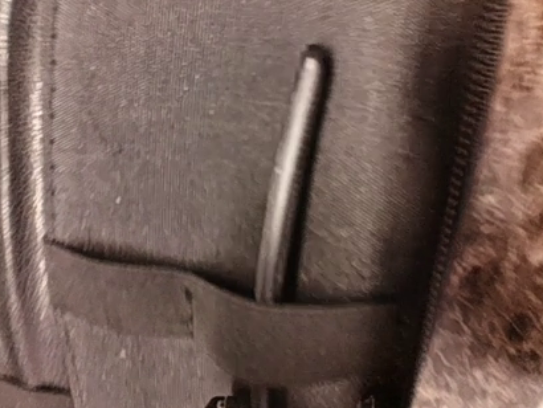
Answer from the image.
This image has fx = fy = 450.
**Question:** How far into the scene is the surface at (x=172, y=258), counting from the camera? [inches] No need to be exact.
**Answer:** About 4 inches

**Question:** Tell me the distance from the camera to the surface at (x=141, y=323). [inches] No need to be exact.
**Answer:** About 4 inches

**Question:** Would you say the surface at (x=503, y=261) or the surface at (x=310, y=1) is farther from the camera?
**Answer:** The surface at (x=503, y=261)

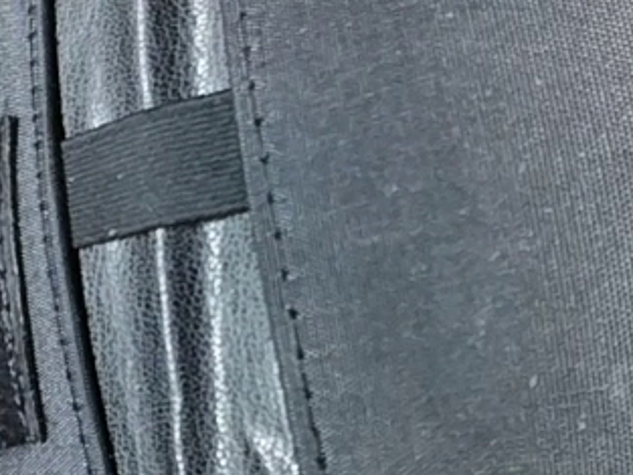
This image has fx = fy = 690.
**Question:** How far into the scene is the surface at (x=352, y=81), counting from the camera? [inches] No need to be exact.
**Answer:** About 3 inches

**Question:** Tell me the distance from the camera to the surface at (x=140, y=156). [inches] No need to be exact.
**Answer:** About 4 inches

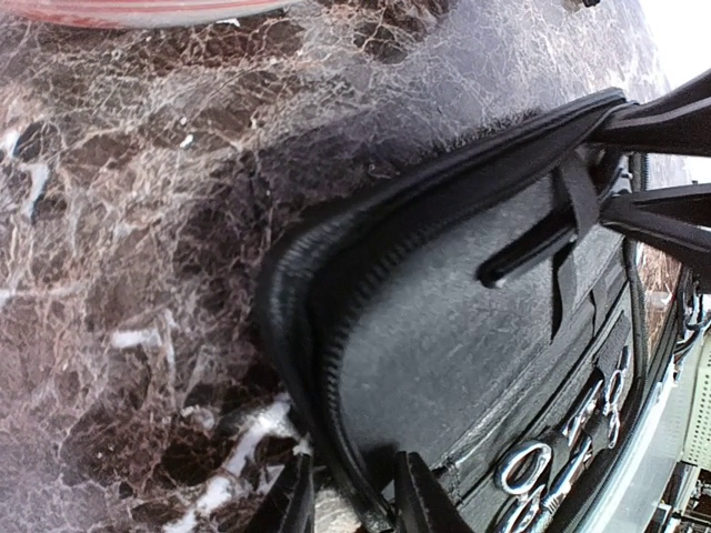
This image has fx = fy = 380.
**Question:** How far into the scene is the surface at (x=176, y=212), counting from the camera? [inches] No need to be exact.
**Answer:** About 3 inches

**Question:** Tell me the distance from the camera to the surface at (x=374, y=413). [inches] No need to be exact.
**Answer:** About 4 inches

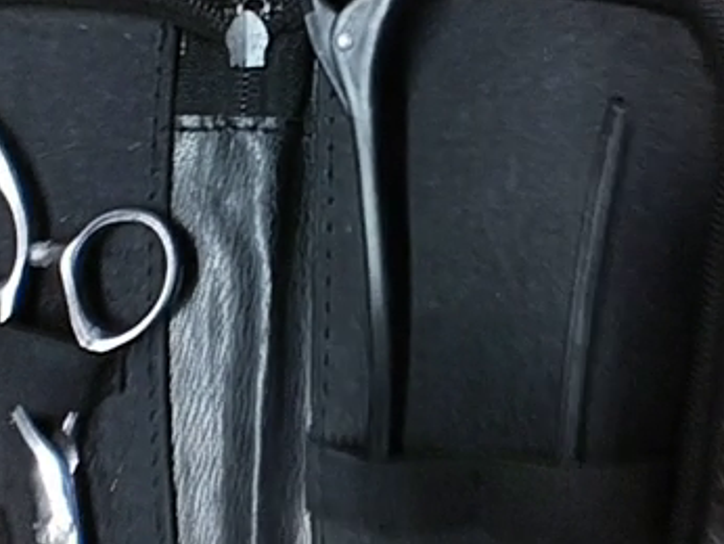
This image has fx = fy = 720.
**Question:** How far into the scene is the surface at (x=183, y=68), counting from the camera? [inches] No need to be exact.
**Answer:** About 6 inches

**Question:** Tell me the distance from the camera to the surface at (x=128, y=145). [inches] No need to be exact.
**Answer:** About 6 inches

